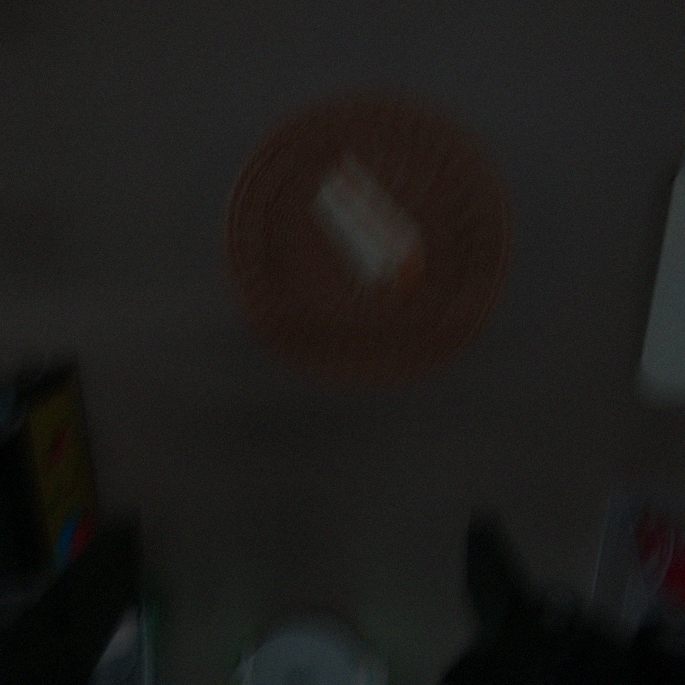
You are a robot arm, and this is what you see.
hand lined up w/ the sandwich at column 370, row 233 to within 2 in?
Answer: No
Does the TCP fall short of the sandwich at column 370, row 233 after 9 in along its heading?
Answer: Yes
